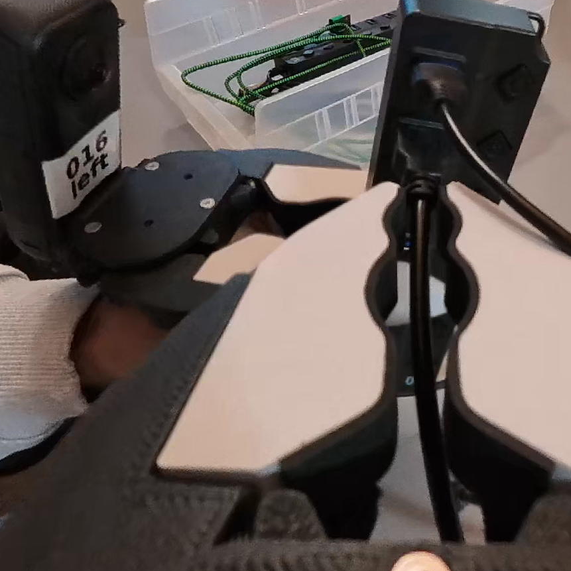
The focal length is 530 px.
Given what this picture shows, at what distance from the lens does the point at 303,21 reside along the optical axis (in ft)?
1.696

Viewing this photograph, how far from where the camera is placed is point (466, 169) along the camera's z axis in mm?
149

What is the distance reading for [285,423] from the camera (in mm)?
75

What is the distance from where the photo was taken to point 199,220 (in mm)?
220

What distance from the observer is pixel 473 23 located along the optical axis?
12.7cm

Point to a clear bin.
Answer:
(235,16)

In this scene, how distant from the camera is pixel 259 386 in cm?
8.1

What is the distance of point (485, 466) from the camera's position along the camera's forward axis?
0.233ft

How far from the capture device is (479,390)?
73 millimetres

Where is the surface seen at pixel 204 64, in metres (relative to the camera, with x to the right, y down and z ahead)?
(-0.062, -0.195, 0.476)

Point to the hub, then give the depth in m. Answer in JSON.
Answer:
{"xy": [483, 64], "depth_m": 0.134}
